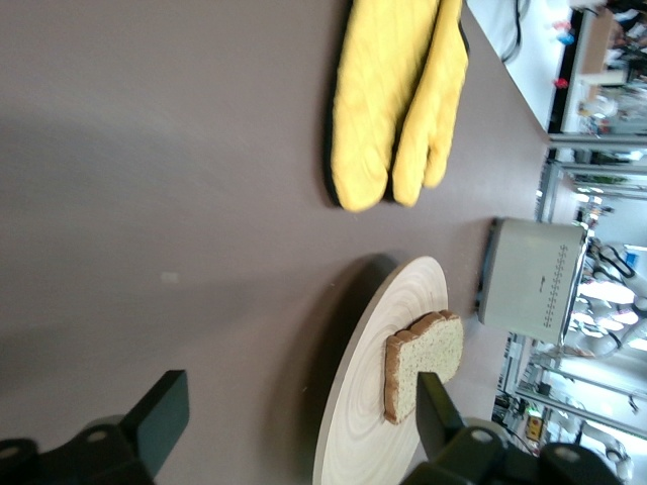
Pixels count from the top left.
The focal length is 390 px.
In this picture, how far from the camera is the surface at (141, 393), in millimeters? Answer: 213 mm
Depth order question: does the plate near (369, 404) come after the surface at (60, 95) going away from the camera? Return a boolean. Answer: True
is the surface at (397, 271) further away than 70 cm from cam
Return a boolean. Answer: False
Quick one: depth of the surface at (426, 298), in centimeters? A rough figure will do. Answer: 49 cm
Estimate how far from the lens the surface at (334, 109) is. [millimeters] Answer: 309 mm
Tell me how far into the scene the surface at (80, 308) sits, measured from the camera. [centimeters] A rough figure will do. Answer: 18 cm
